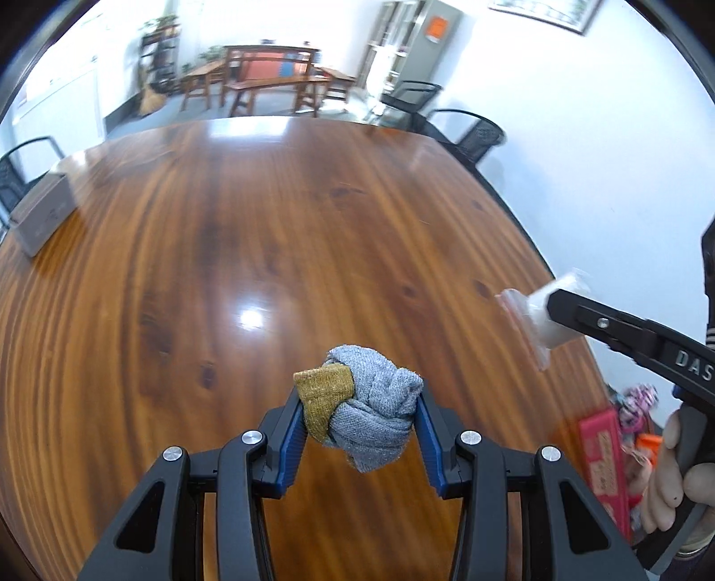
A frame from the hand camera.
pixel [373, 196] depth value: 14.4 in
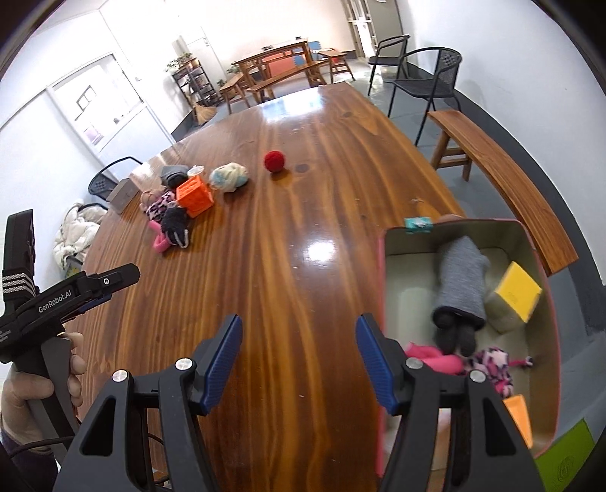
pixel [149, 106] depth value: 84.4 in
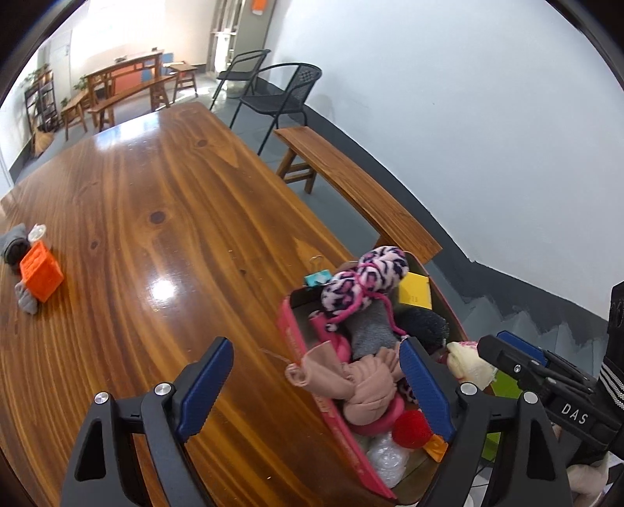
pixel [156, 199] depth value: 12.0 in
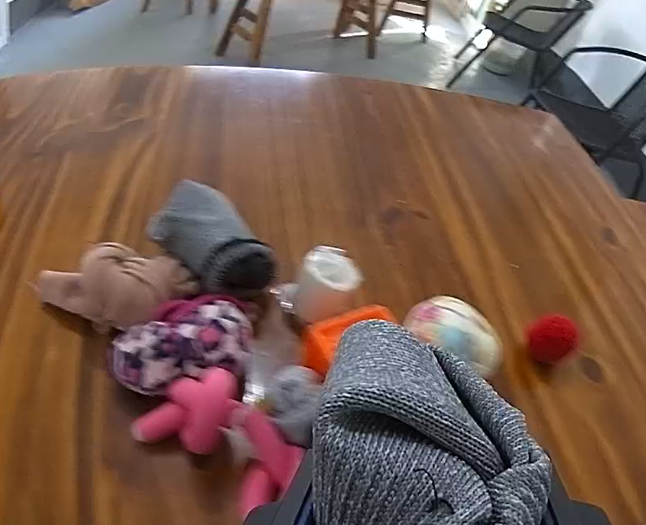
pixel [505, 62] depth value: 115.2 in
